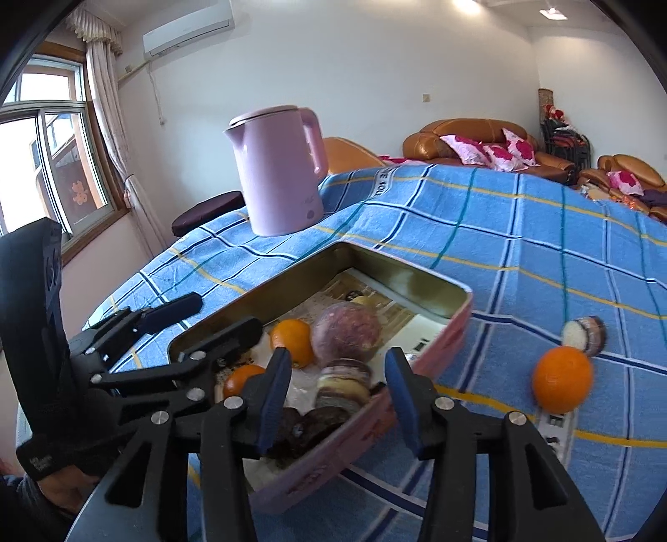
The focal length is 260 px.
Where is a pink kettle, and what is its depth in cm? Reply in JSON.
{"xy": [279, 144], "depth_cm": 34.3}
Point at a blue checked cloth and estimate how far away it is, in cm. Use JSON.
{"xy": [542, 257], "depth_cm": 23.0}
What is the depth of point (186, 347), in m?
0.19
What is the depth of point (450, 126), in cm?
198.7
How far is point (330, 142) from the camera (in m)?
1.18
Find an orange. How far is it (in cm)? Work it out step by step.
Position in the image: (290, 334)
Edges: (288, 319), (295, 367)
Span in pixels = √((295 - 288)² + (367 - 319)²) = 49 px
Physical span ≈ 3.7 cm
Distance = focal length × physical span / span in pixels = 260 × 3.7 / 49 = 19.6 cm
